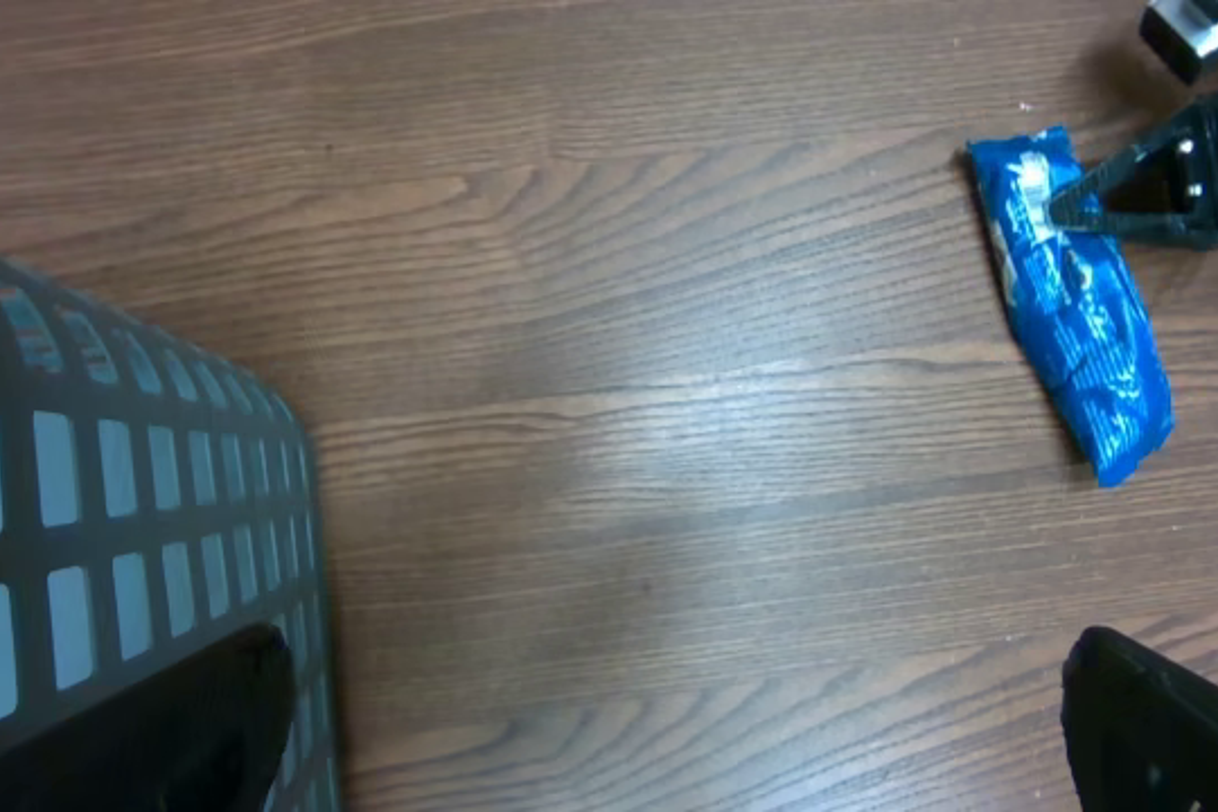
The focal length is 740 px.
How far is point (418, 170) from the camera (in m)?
0.391
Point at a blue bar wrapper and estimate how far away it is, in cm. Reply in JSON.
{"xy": [1074, 301], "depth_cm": 37.9}
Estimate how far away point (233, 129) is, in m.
0.386
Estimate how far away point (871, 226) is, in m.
0.403
